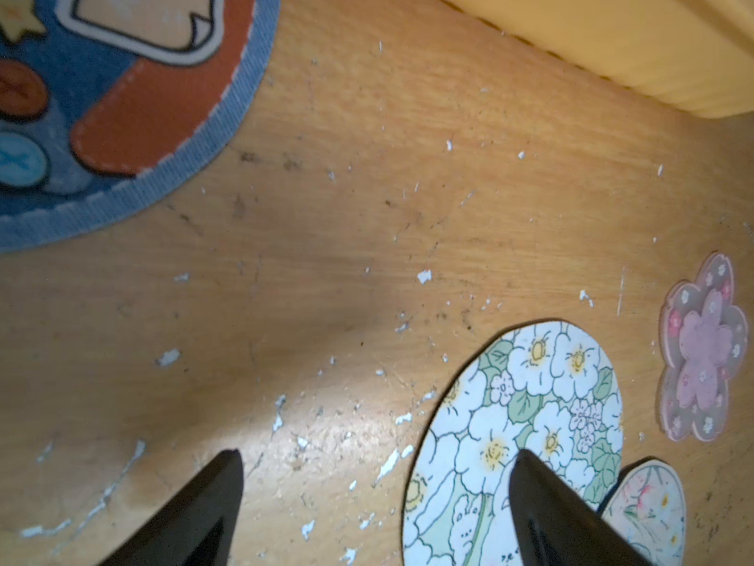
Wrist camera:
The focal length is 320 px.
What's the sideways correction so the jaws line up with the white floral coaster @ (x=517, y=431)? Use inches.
right by 3.5
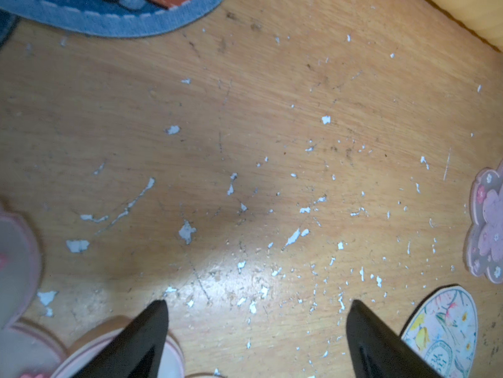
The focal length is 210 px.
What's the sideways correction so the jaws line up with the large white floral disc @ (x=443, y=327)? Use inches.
right by 8.7
